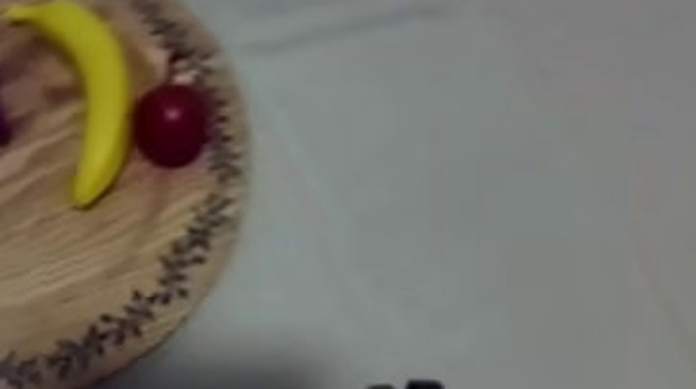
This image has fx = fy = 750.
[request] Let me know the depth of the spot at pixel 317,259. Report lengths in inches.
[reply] approx. 18 inches
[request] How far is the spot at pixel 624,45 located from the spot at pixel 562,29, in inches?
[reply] approx. 2 inches
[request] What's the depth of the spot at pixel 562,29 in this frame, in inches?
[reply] approx. 22 inches
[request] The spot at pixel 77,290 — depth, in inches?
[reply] approx. 16 inches
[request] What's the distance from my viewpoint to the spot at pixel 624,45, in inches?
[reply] approx. 20 inches
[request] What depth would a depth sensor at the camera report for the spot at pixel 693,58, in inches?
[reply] approx. 19 inches
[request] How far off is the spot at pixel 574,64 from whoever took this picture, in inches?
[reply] approx. 22 inches
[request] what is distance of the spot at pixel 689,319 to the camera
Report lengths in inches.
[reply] approx. 20 inches
